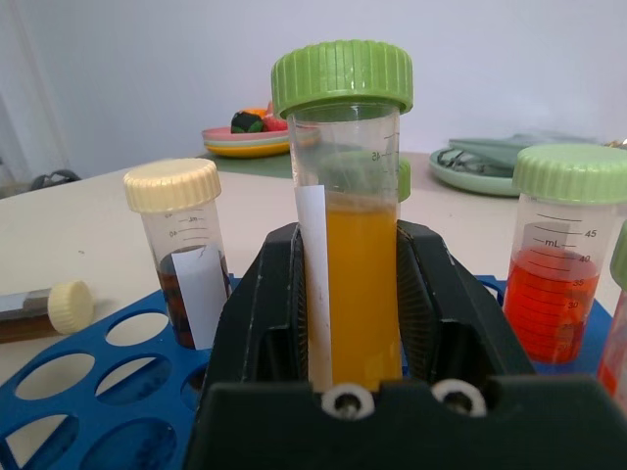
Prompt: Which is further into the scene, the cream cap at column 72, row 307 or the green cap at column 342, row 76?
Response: Farther: the cream cap

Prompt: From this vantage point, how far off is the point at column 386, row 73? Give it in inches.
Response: 3.2 inches.

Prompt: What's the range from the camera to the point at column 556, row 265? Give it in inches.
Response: It's roughly 5.2 inches from the lens.

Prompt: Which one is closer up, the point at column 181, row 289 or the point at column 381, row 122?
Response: The point at column 381, row 122 is nearer.

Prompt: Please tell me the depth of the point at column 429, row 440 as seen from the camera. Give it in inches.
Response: I'd say 1.9 inches.

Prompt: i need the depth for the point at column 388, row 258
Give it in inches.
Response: It's about 3.6 inches away.

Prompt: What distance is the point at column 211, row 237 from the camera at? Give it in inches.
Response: 5.8 inches, roughly.

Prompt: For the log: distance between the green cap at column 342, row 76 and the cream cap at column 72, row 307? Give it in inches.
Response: It comes to 9.0 inches.

